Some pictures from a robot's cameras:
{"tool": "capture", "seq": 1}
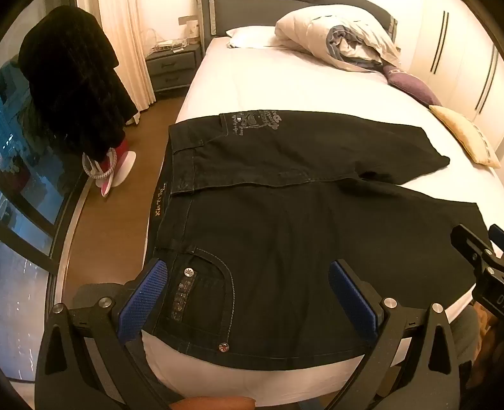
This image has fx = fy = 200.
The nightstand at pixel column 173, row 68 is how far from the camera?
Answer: ~1250 millimeters
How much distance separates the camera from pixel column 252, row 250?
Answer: ~210 millimeters
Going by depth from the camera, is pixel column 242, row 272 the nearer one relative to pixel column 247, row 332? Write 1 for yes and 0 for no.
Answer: 0
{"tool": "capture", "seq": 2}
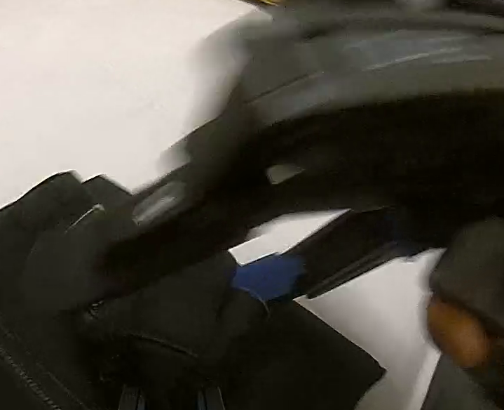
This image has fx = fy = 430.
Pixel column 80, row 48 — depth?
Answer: ~551 millimeters
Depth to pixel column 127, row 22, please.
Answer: ~652 millimeters
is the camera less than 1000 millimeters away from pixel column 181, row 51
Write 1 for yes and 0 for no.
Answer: 1
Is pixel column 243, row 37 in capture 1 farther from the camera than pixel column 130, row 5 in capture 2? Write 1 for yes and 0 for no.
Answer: 1
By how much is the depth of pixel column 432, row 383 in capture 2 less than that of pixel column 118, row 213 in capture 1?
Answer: 735 millimeters
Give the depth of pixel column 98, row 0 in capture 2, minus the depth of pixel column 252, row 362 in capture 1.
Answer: 590 millimeters
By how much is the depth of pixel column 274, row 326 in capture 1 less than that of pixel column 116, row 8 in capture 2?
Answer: 538 millimeters
